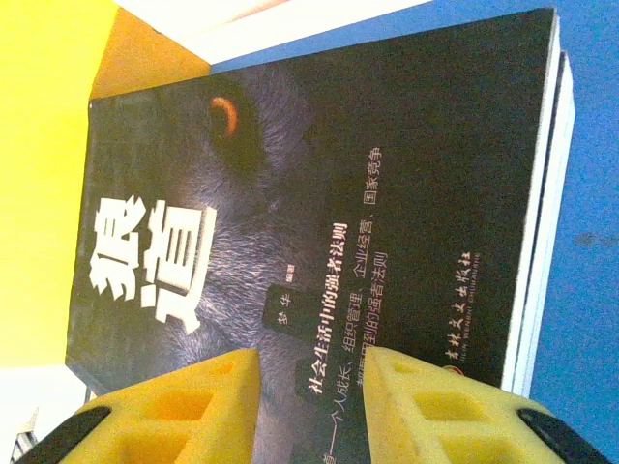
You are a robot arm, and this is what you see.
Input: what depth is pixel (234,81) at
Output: 5.5in
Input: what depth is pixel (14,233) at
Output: 7.3in
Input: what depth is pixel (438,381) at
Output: 2.9in
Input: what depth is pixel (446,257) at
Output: 3.3in
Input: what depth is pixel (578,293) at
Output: 4.3in
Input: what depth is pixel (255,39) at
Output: 18.8in
